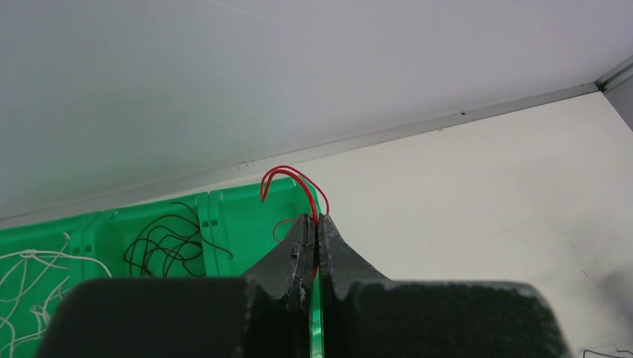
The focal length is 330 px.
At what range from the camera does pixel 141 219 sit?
36.7 centimetres

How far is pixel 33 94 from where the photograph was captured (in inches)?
9.88

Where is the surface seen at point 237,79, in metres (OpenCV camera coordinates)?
(-0.080, -0.099, 0.313)

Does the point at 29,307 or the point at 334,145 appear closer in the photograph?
the point at 29,307

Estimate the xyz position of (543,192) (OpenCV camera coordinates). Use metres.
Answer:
(0.368, 0.018, 0.522)

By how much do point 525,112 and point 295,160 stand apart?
0.437 meters

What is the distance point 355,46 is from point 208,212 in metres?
0.230

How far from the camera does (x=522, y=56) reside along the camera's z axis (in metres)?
0.458

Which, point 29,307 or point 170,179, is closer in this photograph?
point 29,307

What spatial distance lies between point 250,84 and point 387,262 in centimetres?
28.6

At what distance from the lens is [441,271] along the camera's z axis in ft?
1.456

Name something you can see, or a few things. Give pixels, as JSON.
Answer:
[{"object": "thin red cable", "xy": [307, 191]}]

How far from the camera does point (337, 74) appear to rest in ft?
1.168

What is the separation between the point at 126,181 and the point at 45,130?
131 millimetres

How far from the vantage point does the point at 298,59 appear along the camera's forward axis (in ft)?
1.031

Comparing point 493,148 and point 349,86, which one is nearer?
point 349,86

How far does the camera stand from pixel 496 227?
19.02 inches

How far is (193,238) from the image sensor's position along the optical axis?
386mm
